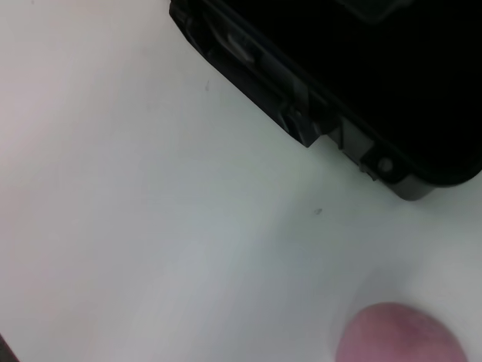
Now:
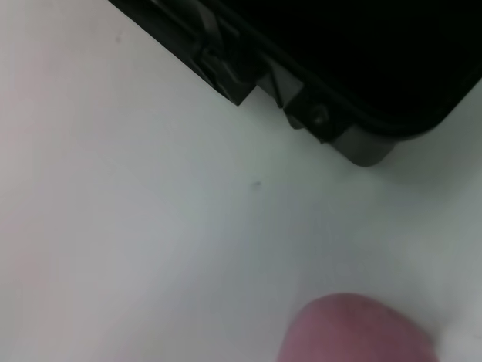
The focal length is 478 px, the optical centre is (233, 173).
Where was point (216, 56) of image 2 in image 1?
[300, 113]
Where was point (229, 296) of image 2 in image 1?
[293, 301]
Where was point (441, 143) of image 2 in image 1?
[472, 186]
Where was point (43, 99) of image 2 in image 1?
[145, 134]
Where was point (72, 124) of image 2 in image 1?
[168, 155]
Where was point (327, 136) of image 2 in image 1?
[391, 180]
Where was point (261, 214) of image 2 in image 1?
[321, 236]
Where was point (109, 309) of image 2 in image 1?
[193, 307]
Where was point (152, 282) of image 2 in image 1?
[229, 286]
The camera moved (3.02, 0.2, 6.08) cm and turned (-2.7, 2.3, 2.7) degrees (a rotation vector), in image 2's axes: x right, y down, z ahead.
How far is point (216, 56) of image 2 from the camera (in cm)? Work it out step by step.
In image 1: (300, 113)
Lens distortion: small
Corrected for the turn = (300, 113) rotated by (2.7, -2.3, -2.7) degrees = (278, 88)
Disparity in x = 278 − 216 = 62 px
Pixels from centre = 278 − 233 = 45 px
Depth = (focal length × move right − pixels from centre × move ahead) / disparity = (478 × 3.02 − 45 × 6.08) / 62 = (1443.56 − 273.6) / 62 = 1169.96 / 62 = 18.9 cm
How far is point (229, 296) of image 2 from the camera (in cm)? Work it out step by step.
In image 1: (293, 301)
Lens distortion: small
Corrected for the turn = (293, 301) rotated by (2.7, -2.3, -2.7) degrees = (278, 274)
Disparity in x = 278 − 229 = 49 px
Pixels from centre = 278 − 233 = 45 px
Depth = (focal length × move right − pixels from centre × move ahead) / disparity = (478 × 3.02 − 45 × 6.08) / 49 = (1443.56 − 273.6) / 49 = 1169.96 / 49 = 23.9 cm
